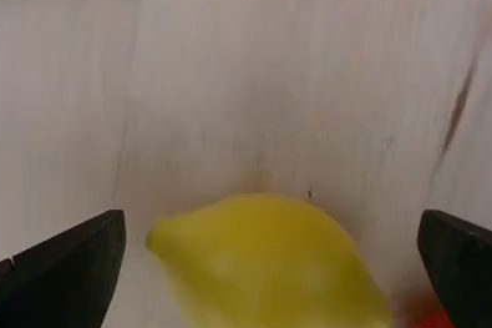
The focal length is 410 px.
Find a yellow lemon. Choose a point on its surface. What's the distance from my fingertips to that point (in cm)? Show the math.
Where the fingertips would meet: at (261, 230), depth ≈ 11.0 cm
Yellow lemon: at (265, 281), depth ≈ 9.2 cm
Forward = object depth - fingertip depth = 9.2 - 11.0 = -1.8 cm
Right of the fingertips ≈ -0.1 cm
Down from the fingertips ≈ 0.8 cm
Distance = sqrt(forward^2 + right^2 + down^2) = sqrt((-1.8)^2 + (-0.1)^2 + 0.8^2) = 2.0 cm
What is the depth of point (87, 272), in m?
0.084
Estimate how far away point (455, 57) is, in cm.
11.3
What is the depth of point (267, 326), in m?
0.090
